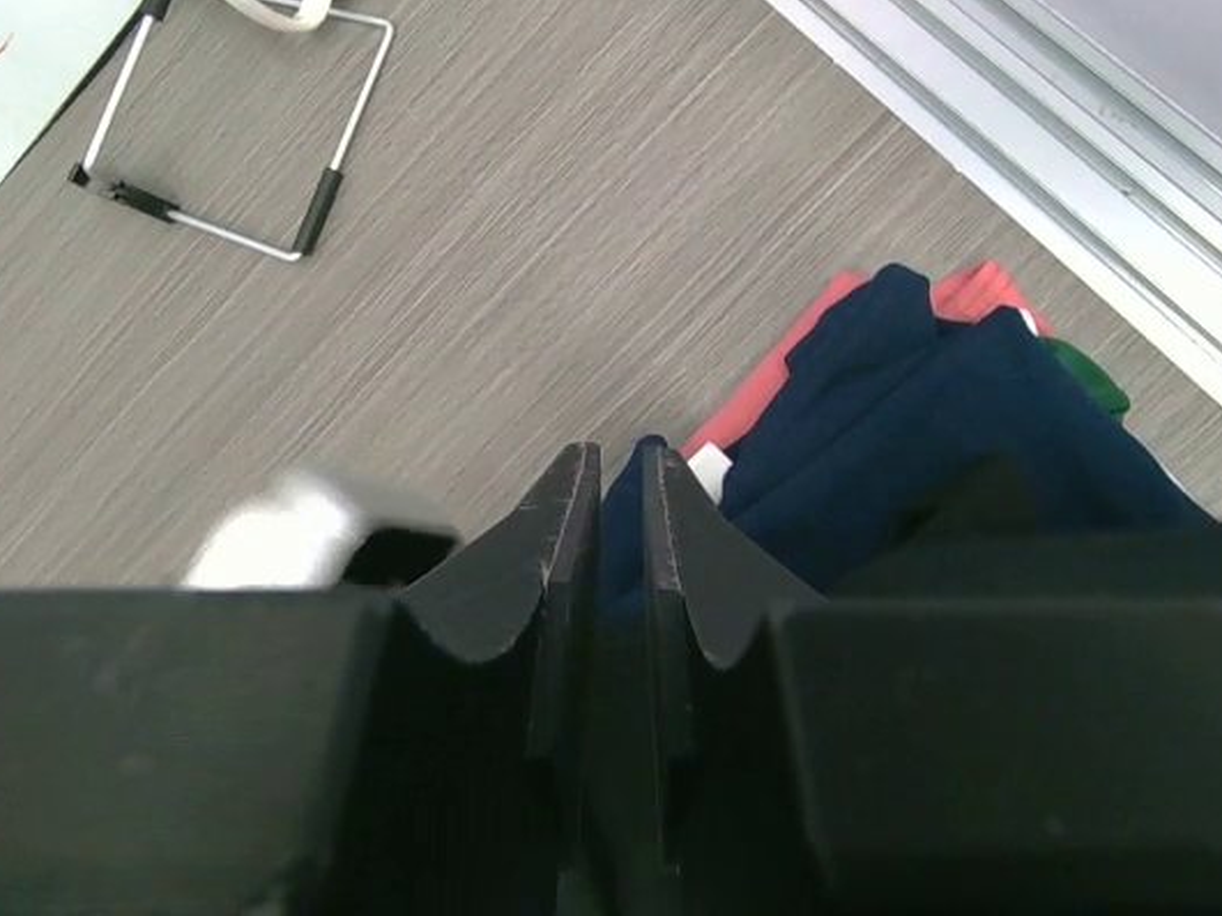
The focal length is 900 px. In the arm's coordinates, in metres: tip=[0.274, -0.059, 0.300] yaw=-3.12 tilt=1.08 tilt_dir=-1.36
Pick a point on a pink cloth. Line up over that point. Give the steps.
Pink cloth: at (976, 293)
Spot straight below the gripper: (802, 502)
Gap right in the image ≈ 0.067 m
Gap up in the image ≈ 0.092 m
Image right, in the arm's axes = (cos(yaw), sin(yaw)) = (cos(-3.12), sin(-3.12)) = (-1.000, -0.022)
Image up, in the arm's axes = (-sin(yaw), cos(yaw)) = (0.022, -1.000)
Move = gap right × image right + gap up × image up = 0.067 × (-1.000, -0.022) + 0.092 × (0.022, -1.000) = (-0.065, -0.093) m
New position = tip + move = (0.274, -0.059) + (-0.065, -0.093) = (0.209, -0.152) m
Distance to move = √((-0.065)² + (-0.093)²) = 0.113 m
Already lined up (within 0.02 m)? 0.113 ≥ 0.02, so no
